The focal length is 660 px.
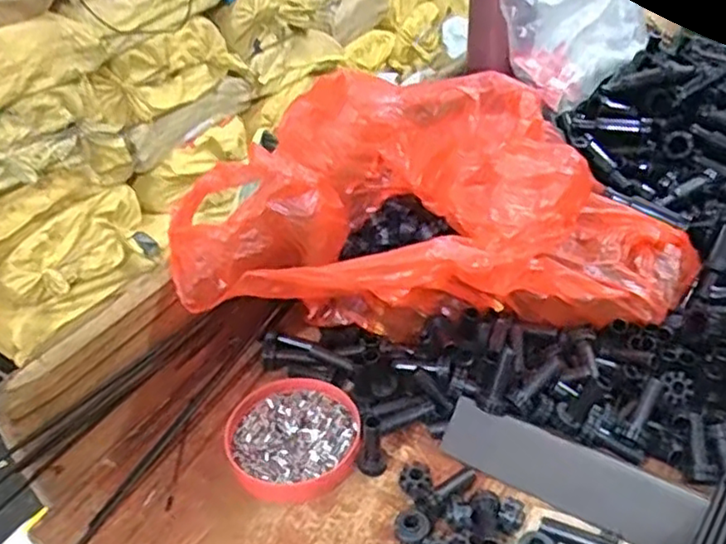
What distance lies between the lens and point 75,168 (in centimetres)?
149.5

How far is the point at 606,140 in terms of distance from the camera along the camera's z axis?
591 mm

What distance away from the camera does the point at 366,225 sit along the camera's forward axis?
0.512 meters

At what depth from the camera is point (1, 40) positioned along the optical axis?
1174 millimetres

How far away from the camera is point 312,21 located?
6.261 ft

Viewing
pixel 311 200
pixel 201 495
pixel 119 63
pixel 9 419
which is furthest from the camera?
pixel 119 63

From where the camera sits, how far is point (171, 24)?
1.479 metres

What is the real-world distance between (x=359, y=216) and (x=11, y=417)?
273 mm

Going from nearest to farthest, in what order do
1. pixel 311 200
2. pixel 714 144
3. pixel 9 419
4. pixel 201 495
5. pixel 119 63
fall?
1. pixel 9 419
2. pixel 201 495
3. pixel 311 200
4. pixel 714 144
5. pixel 119 63

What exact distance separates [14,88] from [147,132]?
364mm

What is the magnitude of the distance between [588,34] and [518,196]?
1.141 ft

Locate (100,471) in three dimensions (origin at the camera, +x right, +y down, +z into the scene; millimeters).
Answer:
(-163, 124, 412)

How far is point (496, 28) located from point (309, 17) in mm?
1394

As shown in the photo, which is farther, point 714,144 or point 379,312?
point 714,144

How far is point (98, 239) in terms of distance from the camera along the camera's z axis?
163.7cm

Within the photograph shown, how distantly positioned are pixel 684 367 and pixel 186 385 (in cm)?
32.3

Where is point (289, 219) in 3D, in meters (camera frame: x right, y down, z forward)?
(-0.050, -0.036, 0.454)

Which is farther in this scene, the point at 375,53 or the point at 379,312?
the point at 375,53

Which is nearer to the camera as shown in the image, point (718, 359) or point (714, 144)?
point (718, 359)

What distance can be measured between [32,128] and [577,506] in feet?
4.337

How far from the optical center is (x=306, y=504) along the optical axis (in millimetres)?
381

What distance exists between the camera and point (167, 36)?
1.492 meters

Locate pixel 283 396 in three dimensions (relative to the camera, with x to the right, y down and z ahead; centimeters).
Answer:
(-5.2, 8.2, 43.4)
